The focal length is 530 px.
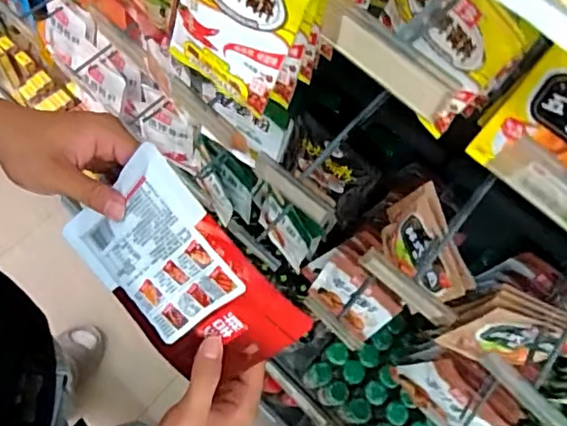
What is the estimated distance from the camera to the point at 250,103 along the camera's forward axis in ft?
1.621

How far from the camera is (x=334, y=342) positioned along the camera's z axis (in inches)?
42.16

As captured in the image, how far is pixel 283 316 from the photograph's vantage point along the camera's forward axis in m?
0.380

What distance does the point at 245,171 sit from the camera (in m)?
0.919

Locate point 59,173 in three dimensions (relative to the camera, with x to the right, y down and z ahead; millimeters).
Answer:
(-165, -29, 376)

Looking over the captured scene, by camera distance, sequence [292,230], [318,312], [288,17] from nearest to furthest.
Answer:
[288,17], [318,312], [292,230]

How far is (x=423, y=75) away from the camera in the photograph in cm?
33.0

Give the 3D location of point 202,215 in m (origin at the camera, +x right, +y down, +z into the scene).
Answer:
(-0.057, 0.001, 0.365)

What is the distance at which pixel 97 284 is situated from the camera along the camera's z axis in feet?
4.754

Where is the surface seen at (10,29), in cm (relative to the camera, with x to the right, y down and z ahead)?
(-67.7, -45.5, 122.6)

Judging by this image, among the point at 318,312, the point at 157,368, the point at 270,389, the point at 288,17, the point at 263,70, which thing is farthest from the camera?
the point at 157,368

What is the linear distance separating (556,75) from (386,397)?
75.1cm

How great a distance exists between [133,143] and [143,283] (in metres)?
0.109

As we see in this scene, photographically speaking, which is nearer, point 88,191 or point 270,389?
point 88,191

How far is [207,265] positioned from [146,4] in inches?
13.19

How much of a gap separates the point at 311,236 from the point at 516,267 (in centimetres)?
33.8

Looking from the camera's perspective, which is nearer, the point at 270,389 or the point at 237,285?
the point at 237,285

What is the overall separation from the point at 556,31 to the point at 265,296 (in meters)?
0.236

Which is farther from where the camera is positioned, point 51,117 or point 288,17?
point 288,17

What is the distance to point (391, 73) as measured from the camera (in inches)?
13.62

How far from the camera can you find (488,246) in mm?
1060

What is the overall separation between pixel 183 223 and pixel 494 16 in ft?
0.929

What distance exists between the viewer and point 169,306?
0.409 m
